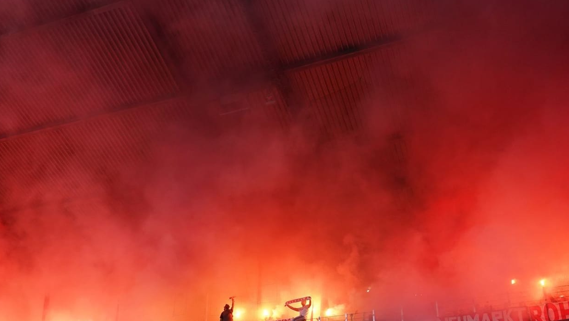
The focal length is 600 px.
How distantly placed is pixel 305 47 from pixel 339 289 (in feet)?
24.2

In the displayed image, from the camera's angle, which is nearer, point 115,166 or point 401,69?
point 401,69

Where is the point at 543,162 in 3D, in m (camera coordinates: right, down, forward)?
(6.44, 0.05, 15.55)

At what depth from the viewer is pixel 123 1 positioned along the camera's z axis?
1445cm

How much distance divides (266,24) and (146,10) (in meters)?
2.98

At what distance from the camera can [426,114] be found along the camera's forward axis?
635 inches

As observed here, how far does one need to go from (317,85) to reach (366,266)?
5.63 meters

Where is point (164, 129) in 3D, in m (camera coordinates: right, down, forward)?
(-3.53, -0.90, 17.29)

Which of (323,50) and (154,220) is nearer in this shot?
(323,50)

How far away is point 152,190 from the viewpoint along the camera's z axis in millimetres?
18585

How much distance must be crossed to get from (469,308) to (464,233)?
5.70m

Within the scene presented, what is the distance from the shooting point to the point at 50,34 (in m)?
15.2

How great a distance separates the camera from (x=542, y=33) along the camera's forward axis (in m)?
14.3

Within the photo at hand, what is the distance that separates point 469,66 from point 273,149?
580 cm

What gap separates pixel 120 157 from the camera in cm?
1810

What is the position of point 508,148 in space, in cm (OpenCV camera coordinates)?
(568, -29, 1584)

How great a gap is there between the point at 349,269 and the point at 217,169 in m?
5.00

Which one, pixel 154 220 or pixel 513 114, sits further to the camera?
pixel 154 220

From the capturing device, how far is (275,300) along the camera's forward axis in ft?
61.1

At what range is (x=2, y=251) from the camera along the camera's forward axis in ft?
66.2

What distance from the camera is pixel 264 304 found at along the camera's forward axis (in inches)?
735
